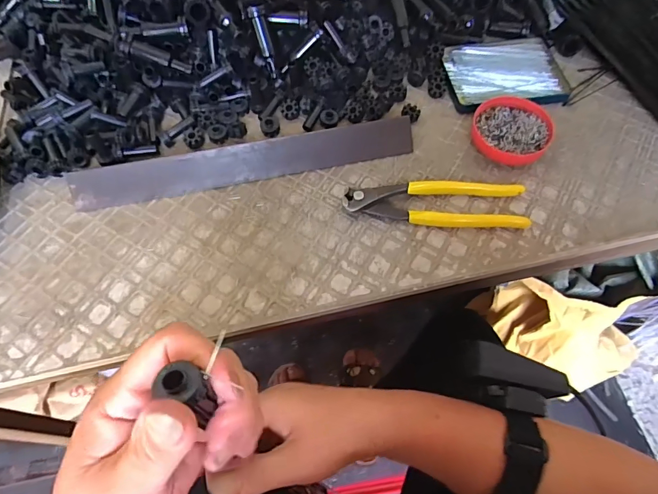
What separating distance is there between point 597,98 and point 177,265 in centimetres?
48.0

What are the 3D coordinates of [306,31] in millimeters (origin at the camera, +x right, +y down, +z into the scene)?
(-23, -227, 450)

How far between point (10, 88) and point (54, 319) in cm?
27.2

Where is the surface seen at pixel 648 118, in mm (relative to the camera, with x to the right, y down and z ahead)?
(356, -143, 450)

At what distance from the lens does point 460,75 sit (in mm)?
480

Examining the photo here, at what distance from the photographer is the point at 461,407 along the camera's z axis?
0.915 feet

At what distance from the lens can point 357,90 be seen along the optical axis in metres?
0.458

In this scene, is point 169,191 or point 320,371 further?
point 320,371

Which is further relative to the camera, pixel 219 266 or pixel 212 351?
pixel 219 266

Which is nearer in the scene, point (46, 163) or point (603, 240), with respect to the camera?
point (603, 240)

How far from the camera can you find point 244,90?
455mm

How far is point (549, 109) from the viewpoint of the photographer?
463 mm

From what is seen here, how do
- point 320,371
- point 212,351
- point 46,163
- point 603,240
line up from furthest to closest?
point 320,371 > point 46,163 > point 603,240 > point 212,351

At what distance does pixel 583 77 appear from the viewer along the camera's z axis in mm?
477

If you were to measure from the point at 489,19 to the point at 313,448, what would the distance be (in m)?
0.491

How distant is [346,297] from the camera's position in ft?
1.148

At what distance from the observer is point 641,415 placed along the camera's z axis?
38.52 inches

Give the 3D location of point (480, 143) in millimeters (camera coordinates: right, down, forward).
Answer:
(151, -103, 415)

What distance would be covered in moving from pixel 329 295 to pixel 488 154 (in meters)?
0.215

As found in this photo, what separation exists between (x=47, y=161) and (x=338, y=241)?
28.4 centimetres

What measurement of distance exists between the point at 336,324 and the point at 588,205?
81.1 cm

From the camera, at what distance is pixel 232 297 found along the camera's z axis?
0.355m

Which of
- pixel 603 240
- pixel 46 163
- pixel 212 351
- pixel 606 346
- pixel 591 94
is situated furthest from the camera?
pixel 606 346
